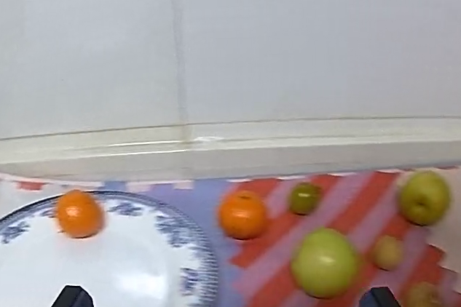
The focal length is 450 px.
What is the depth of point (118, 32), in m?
0.363
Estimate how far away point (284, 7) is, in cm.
36.0
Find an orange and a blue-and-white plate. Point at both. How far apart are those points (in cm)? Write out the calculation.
Orange: pixel (79, 212), depth ≈ 36.0 cm
Blue-and-white plate: pixel (148, 272), depth ≈ 33.8 cm
Difference in the image plane ≈ 7.7 cm
Depth difference = 36.0 - 33.8 = 2.2 cm
Total distance = √(difference in the image plane² + depth difference²) = √(7.7² + 2.2²) = 8.0 cm
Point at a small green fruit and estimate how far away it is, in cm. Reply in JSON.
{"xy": [305, 196], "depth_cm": 39.0}
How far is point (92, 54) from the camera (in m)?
0.372
